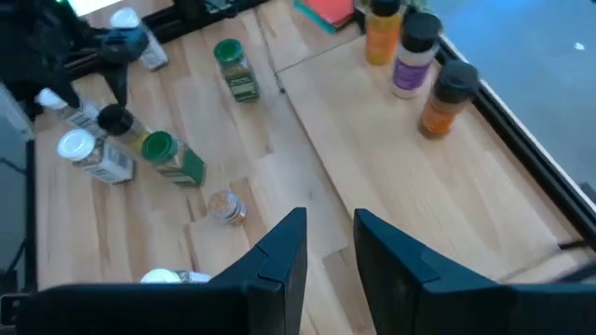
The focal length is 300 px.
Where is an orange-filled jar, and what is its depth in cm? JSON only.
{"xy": [456, 85], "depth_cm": 32.1}
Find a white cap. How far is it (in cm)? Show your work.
Location: (77, 142)
Edge pixels: (69, 159), (83, 130)
Apparent size = √((83 - 69)² + (159 - 130)²) = 32 px
True size ≈ 4.4 cm
Depth = focal length · true size / apparent size = 300 · 4.4 / 32 = 41.2 cm
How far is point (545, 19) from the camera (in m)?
1.484
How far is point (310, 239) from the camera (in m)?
0.424
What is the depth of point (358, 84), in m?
0.464
